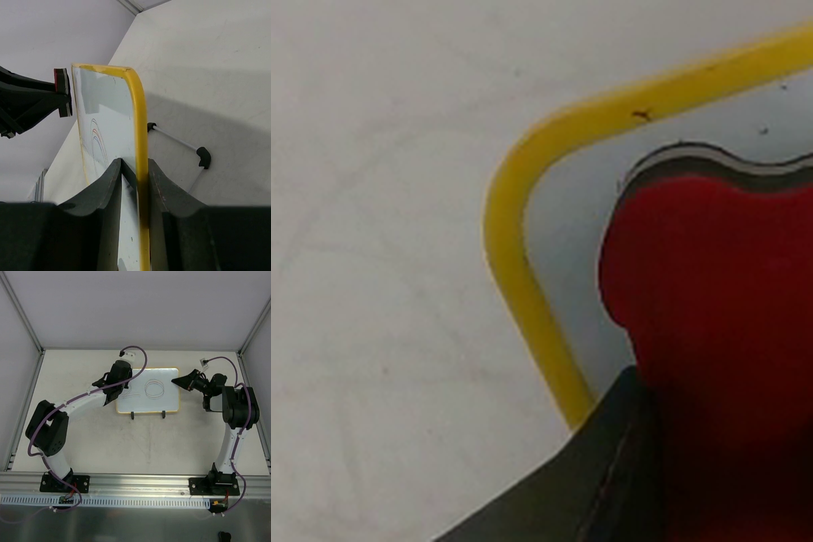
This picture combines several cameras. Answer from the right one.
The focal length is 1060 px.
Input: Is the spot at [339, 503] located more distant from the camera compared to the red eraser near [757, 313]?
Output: Yes
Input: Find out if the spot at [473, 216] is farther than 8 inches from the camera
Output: Yes
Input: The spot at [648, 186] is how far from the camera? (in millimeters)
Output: That's 120 millimeters.
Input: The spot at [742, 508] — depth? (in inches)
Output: The spot at [742, 508] sits about 5.1 inches away.
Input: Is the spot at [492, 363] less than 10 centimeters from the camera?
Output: No
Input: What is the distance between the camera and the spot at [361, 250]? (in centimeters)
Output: About 32.9 centimeters.
